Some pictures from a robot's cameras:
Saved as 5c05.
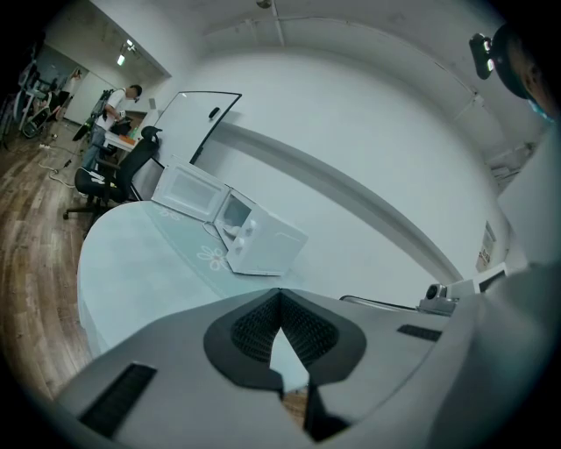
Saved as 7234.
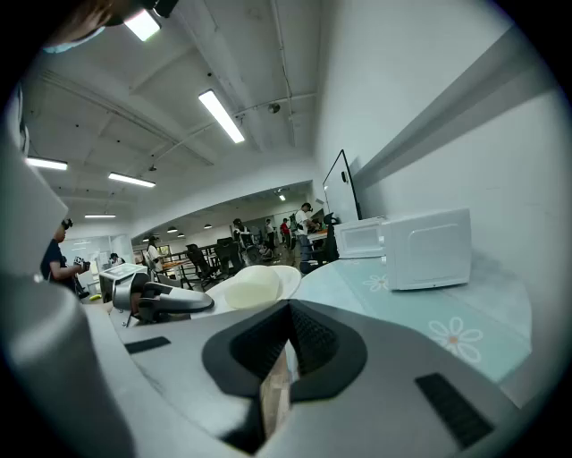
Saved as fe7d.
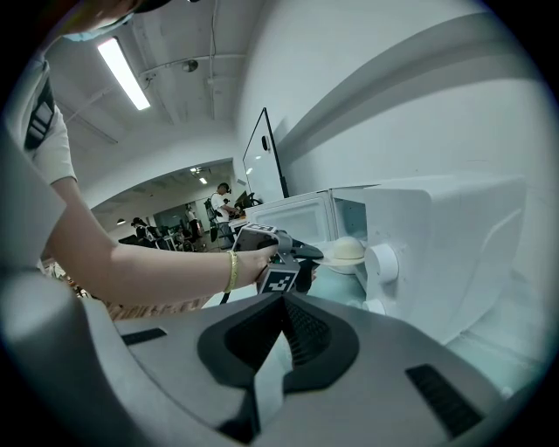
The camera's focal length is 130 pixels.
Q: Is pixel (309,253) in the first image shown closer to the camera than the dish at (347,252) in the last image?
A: No
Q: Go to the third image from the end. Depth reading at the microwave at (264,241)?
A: Approx. 18.5 inches
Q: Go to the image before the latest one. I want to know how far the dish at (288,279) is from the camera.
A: Approx. 7.9 inches
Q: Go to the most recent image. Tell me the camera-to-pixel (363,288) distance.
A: Approx. 11.0 inches
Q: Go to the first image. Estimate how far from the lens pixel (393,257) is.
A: Approx. 36.1 inches
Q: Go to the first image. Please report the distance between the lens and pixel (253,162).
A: Approx. 44.5 inches
